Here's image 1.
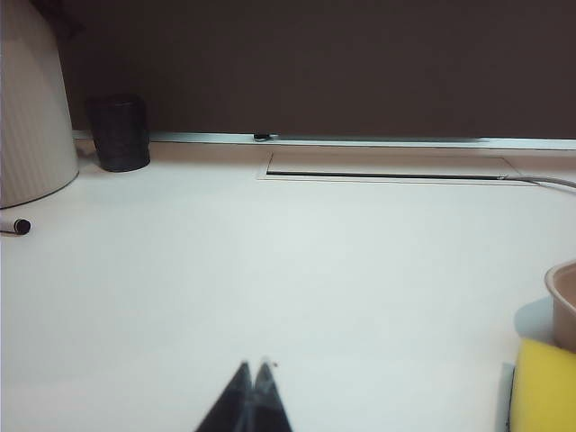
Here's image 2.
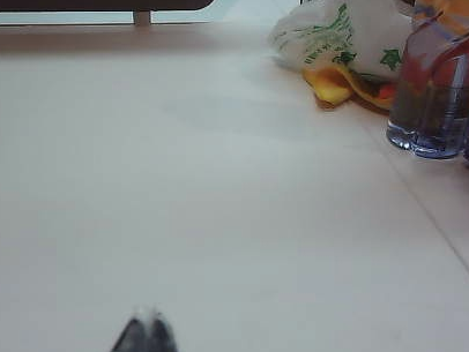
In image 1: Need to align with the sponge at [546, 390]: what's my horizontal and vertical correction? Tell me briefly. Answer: 157 mm to the right and 110 mm down, roughly.
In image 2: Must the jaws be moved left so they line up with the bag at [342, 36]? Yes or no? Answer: No
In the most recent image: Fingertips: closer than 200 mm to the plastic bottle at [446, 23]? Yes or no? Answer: No
